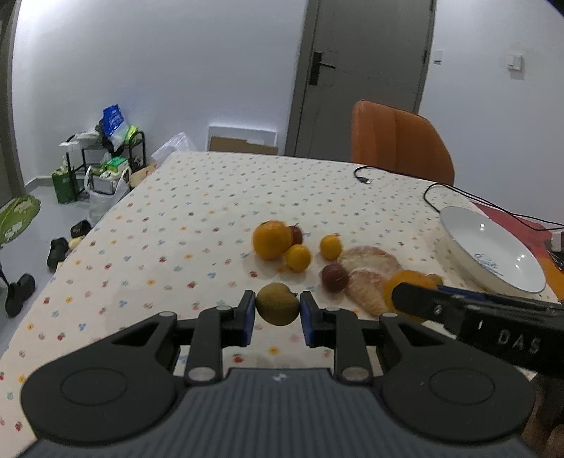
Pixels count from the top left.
Of the peeled pomelo segments or the greenish-brown fruit at [277, 303], which would a right-moving sweep hit last? Answer: the peeled pomelo segments
Once the image is turned upside down by a half-turn rotation, is the peeled pomelo segments on the left or right of the greenish-brown fruit at [277, 303]? Answer: left
Relative to the greenish-brown fruit at [277, 303], does the peeled pomelo segments belong to the foreground or the background of the shot? Answer: the background
Does `assert z(the peeled pomelo segments) <= z(the greenish-brown fruit at [277, 303])` pass, with z the distance along the camera's optical axis? Answer: no
